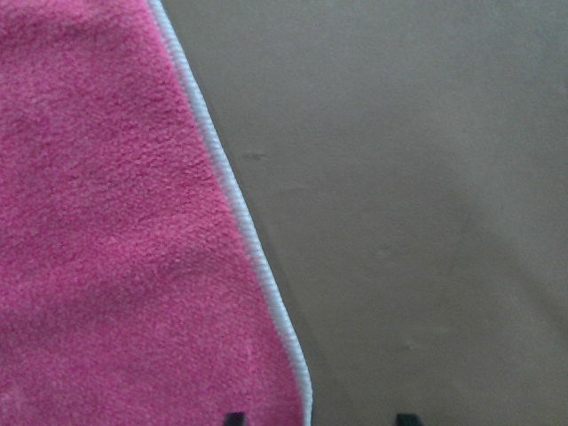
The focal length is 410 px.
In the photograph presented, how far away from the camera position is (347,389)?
0.158 m

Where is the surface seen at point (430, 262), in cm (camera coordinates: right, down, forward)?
(5.6, 1.9, 15.6)

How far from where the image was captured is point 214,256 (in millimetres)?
162

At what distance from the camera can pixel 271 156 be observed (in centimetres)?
16.2

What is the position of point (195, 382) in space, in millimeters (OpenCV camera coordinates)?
(-35, 67, 162)

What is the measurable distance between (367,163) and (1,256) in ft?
0.503

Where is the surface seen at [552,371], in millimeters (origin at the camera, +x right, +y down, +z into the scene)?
(100, 60, 152)

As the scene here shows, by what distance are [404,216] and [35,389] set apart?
16.4 centimetres

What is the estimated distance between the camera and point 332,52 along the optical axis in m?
0.161

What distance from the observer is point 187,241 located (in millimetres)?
163

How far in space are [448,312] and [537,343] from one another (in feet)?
0.112

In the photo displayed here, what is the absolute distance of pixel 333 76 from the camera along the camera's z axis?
0.161m

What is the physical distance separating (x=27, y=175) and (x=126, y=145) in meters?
0.043

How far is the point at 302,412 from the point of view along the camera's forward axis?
157 mm

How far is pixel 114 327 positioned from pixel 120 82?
9.9cm

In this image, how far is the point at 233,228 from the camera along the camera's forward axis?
162mm

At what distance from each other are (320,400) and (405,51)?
139 mm

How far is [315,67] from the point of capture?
16.2 centimetres
